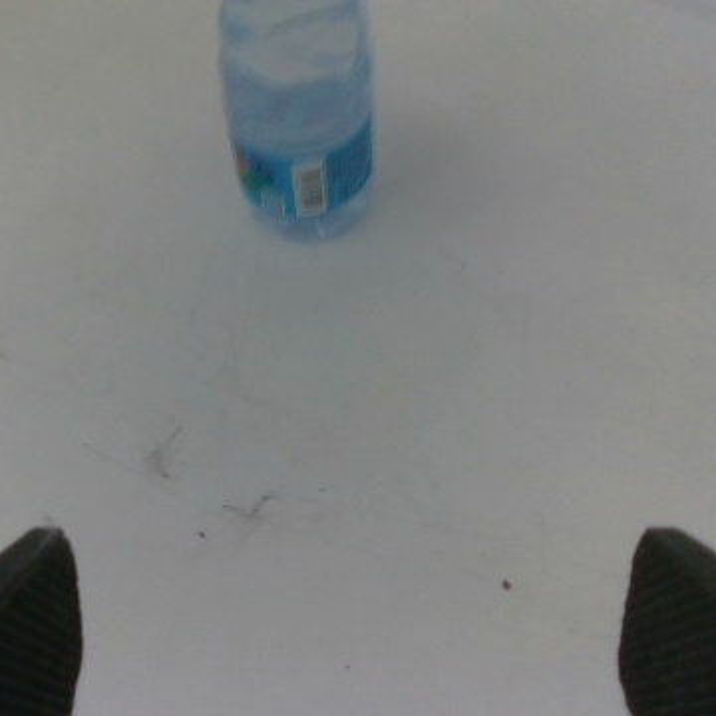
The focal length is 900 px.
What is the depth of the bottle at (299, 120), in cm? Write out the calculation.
Physical span ≈ 6.2 cm
Opposite edges: (227, 120), (374, 120)
Span in the image = 374 - 227 = 147 px
Depth = focal length · physical span / span in the image = 900 · 6.2 / 147 = 38.0 cm
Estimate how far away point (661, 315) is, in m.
0.41
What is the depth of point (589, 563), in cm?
35.1
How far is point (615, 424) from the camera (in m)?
0.38
